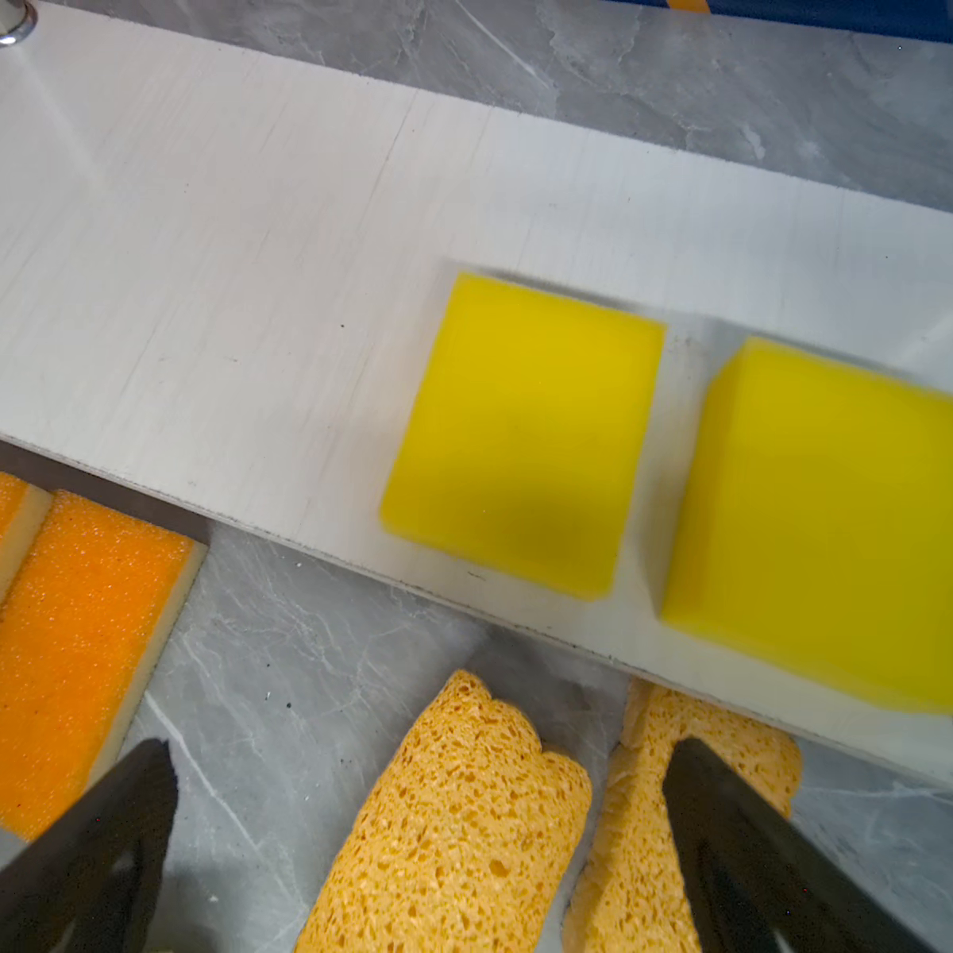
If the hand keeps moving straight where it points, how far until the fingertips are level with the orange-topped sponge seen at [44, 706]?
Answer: Approx. 8.8cm.
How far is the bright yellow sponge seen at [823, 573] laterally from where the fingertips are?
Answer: Best guess: 10.9cm right.
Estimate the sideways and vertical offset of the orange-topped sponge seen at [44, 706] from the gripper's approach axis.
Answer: Move 14.9cm left and 8.9cm down.
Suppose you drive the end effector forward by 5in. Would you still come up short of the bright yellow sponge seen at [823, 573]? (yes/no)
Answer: No.
